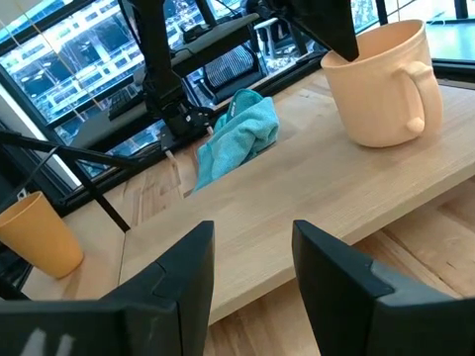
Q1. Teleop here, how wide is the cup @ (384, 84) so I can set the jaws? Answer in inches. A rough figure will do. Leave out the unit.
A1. 3

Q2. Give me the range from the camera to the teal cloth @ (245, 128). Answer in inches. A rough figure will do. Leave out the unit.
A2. 19

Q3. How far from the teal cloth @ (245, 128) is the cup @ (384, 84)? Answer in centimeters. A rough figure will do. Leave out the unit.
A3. 25

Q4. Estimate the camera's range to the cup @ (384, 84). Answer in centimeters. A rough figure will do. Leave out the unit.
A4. 26

